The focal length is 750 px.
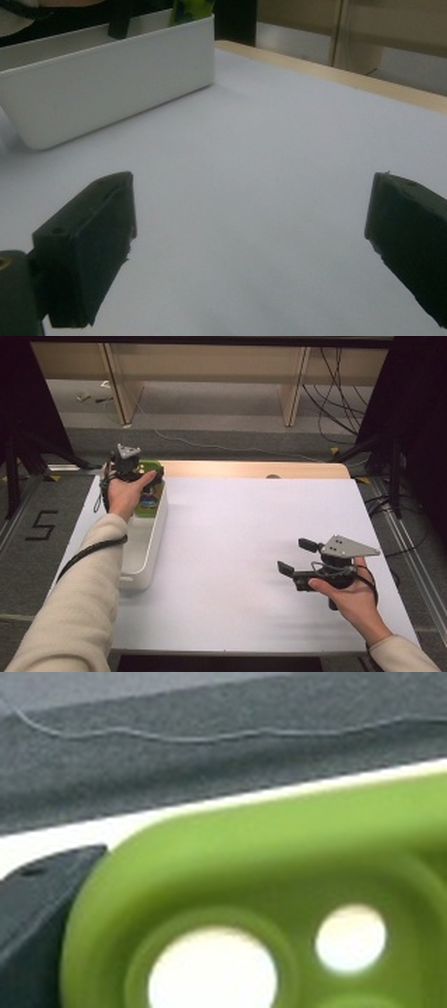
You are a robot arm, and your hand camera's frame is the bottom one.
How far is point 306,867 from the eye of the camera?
0.222 feet

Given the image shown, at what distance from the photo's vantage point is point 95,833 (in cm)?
32.2

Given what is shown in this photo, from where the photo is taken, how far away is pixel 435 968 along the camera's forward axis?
0.070 m

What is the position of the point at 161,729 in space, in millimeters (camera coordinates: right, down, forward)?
(-112, -213, 1483)

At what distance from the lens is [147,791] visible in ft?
4.472

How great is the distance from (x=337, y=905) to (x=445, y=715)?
56.70 inches

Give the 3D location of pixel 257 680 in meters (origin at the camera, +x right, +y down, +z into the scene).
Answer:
(0.077, -0.330, 1.563)

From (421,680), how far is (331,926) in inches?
60.02

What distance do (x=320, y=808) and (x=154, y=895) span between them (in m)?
0.017

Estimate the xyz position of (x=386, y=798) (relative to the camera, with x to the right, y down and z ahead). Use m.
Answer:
(0.015, -0.004, 0.069)

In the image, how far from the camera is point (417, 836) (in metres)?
0.067

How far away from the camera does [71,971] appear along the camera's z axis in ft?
0.238

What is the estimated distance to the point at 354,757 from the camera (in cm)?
136.8

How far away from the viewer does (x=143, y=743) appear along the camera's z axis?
57.44 inches

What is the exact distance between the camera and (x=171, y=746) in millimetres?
1441
